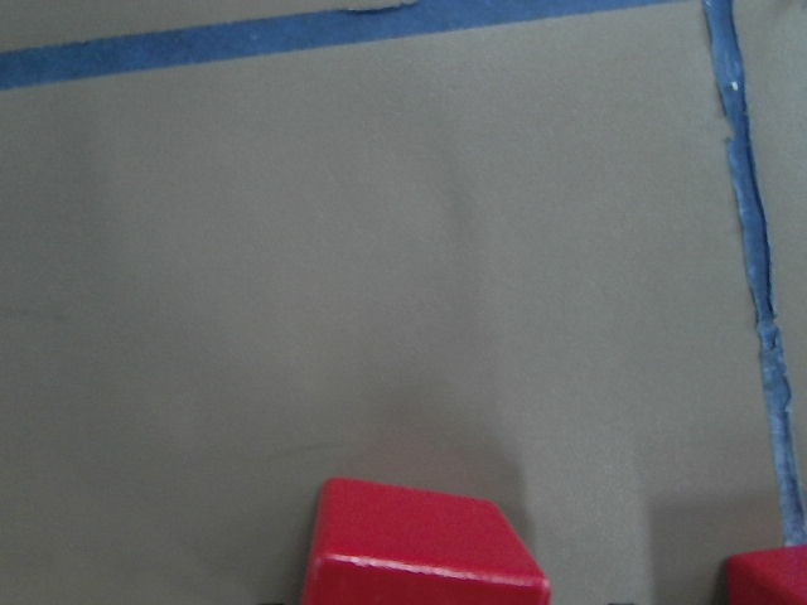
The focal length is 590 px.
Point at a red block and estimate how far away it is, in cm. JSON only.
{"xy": [391, 545], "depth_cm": 12.5}
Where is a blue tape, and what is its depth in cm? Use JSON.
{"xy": [726, 56], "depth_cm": 17.7}
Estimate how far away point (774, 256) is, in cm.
17.9
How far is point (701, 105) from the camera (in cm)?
17.6
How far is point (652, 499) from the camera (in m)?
0.176
